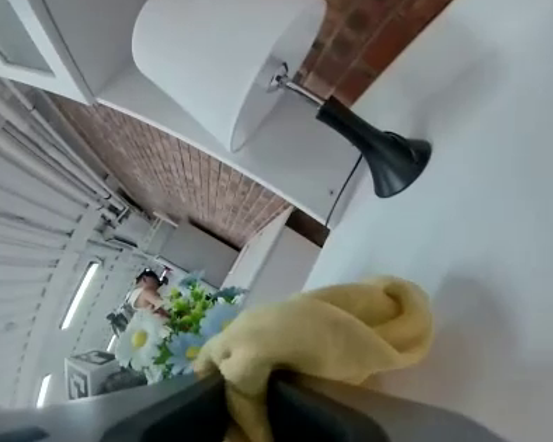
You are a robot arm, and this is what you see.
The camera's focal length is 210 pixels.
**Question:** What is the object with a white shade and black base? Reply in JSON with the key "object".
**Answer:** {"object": "lamp"}

**Question:** the depth at the yellow cloth near <330, 331>? Answer in cm.
**Answer:** 9cm.

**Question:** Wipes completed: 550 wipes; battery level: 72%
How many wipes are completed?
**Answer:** 550 wipes have been completed.

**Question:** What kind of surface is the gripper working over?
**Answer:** A smooth white tabletop

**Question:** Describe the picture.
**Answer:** A tilted wrist-camera view shows a gripper holding a yellow cloth over a white surface, with a lamp, flowers, brick walls and a person in the background.

